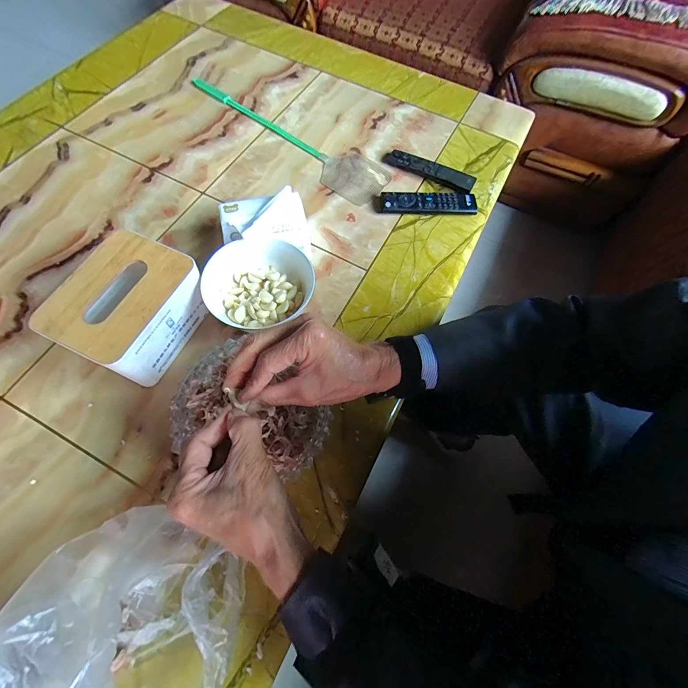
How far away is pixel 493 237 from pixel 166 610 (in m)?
1.313

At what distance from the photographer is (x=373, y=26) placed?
1012 millimetres

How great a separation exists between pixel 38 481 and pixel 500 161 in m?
0.874

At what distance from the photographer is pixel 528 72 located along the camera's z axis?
3.026ft

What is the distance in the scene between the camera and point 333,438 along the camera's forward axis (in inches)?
16.94

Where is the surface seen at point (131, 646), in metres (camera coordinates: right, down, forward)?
(-0.207, 0.295, 0.340)

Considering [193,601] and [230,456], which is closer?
[230,456]

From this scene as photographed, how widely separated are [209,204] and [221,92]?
29.8 centimetres

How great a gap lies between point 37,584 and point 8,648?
0.056 m

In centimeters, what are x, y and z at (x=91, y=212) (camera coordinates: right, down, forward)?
(-41.1, -21.4, 56.6)

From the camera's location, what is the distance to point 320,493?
41.2 centimetres

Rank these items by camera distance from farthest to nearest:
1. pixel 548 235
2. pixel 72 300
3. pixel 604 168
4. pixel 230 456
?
pixel 548 235 → pixel 604 168 → pixel 72 300 → pixel 230 456

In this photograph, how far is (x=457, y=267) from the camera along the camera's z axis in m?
0.560

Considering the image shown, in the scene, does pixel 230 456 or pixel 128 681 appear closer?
pixel 230 456

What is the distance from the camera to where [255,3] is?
111.4 centimetres

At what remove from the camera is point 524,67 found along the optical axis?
0.928 metres

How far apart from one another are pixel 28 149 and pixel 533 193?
1.350 metres

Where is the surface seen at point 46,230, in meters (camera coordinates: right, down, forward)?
(-0.464, -0.177, 0.544)

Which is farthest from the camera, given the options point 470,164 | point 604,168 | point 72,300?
point 604,168

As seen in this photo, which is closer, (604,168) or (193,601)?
(193,601)

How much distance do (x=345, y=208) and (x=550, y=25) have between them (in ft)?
2.595

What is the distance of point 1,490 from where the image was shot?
395mm

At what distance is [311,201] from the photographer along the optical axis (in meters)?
0.596
